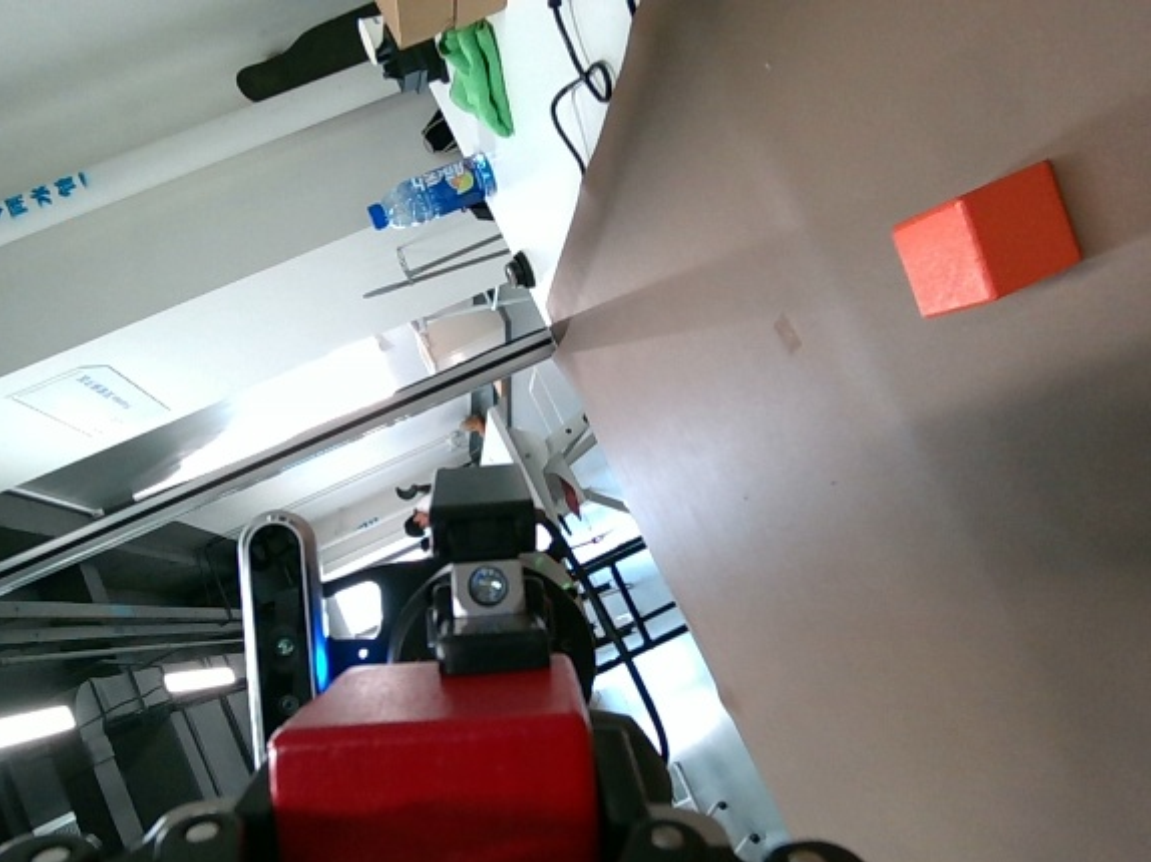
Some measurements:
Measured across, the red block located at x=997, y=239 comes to 5 cm.
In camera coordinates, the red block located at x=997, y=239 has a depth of 34 cm.
